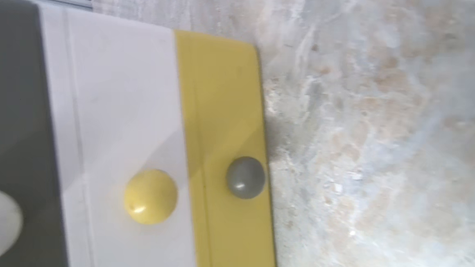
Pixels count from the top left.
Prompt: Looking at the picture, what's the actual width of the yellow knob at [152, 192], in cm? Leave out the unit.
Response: 2.9

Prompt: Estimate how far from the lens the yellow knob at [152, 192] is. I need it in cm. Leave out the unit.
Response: 15.4

